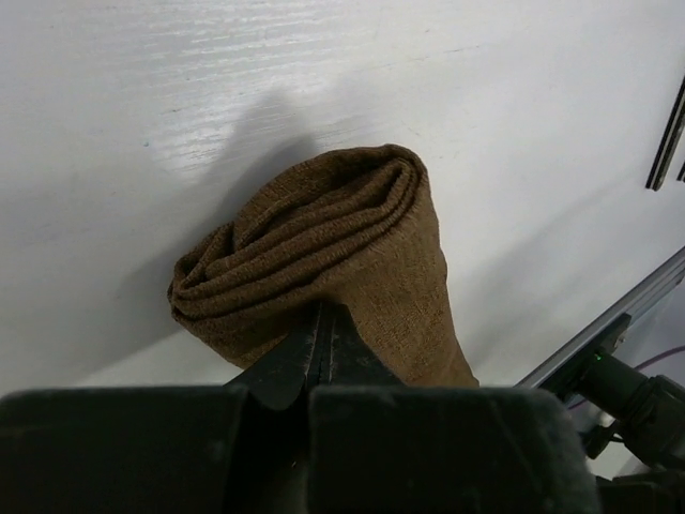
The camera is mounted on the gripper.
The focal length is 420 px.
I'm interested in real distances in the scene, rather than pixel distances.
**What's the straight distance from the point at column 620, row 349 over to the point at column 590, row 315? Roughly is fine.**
Approx. 25 centimetres

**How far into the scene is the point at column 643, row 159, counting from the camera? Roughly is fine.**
Approx. 33 centimetres

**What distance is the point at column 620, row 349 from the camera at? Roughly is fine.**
Approx. 64 centimetres

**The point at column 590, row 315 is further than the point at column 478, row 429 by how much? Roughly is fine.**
Approx. 42 centimetres

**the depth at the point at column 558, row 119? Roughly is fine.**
Approx. 22 centimetres

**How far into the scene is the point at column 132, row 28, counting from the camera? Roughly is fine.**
Approx. 9 centimetres

